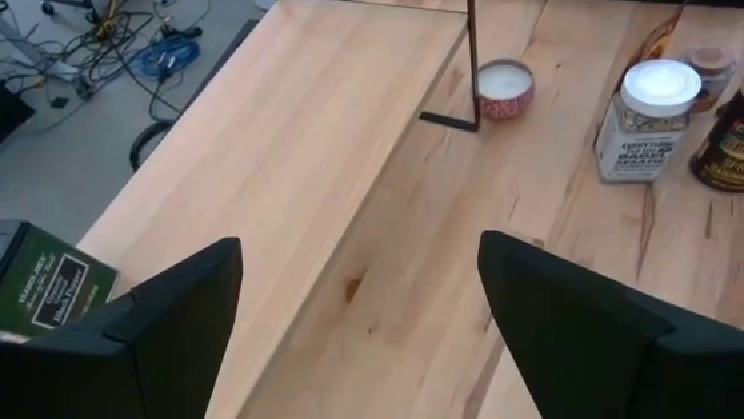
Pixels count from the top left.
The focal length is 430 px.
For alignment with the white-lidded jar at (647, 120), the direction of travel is right.
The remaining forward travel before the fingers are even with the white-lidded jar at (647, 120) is 0.209 m.
